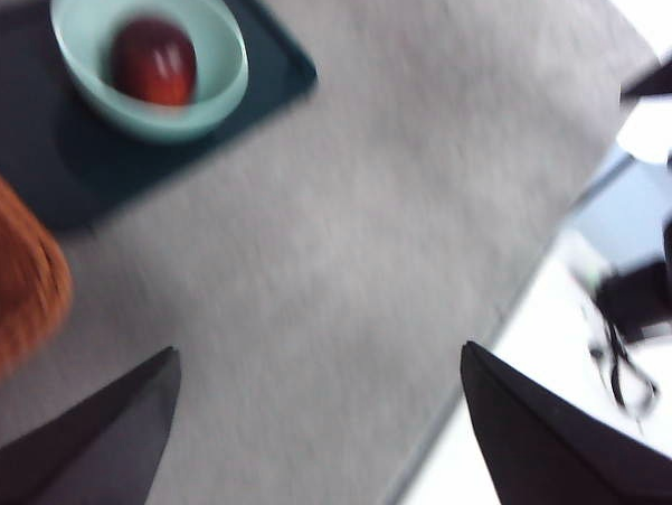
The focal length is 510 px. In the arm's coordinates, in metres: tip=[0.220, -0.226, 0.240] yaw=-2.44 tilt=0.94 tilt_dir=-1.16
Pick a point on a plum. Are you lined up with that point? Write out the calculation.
Plum: at (154, 62)
Spot straight below the gripper: (190, 462)
Error right in the picture ≈ -0.063 m
Error up in the picture ≈ 0.234 m
Picture right, in the arm's axes = (cos(yaw), sin(yaw)) = (cos(-2.44), sin(-2.44)) = (-0.764, -0.645)
Picture up, in the arm's axes = (-sin(yaw), cos(yaw)) = (0.645, -0.764)
Move = error right · picture right + error up · picture up = -0.063 · (-0.764, -0.645) + 0.234 · (0.645, -0.764) = (0.199, -0.138) m
Goal = tip + move = (0.220, -0.226) + (0.199, -0.138) = (0.419, -0.364) m
Length of the move = √(0.199² + (-0.138)²) = 0.242 m
Lined up (within 0.02 m)? 0.242 ≥ 0.02, so no
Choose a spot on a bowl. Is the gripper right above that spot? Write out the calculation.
Bowl: at (220, 46)
Spot straight below the gripper: (190, 462)
Error right in the picture ≈ -0.021 m (measured parallel to the ground, though from here the point appears right of the landing spot)
Error up in the picture ≈ 0.283 m
Picture right, in the arm's axes = (cos(yaw), sin(yaw)) = (cos(-2.44), sin(-2.44)) = (-0.764, -0.645)
Picture up, in the arm's axes = (-sin(yaw), cos(yaw)) = (0.645, -0.764)
Move = error right · picture right + error up · picture up = -0.021 · (-0.764, -0.645) + 0.283 · (0.645, -0.764) = (0.199, -0.203) m
Goal = tip + move = (0.220, -0.226) + (0.199, -0.203) = (0.419, -0.429) m
Length of the move = √(0.199² + (-0.203)²) = 0.284 m
Lined up (within 0.02 m)? 0.284 ≥ 0.02, so no
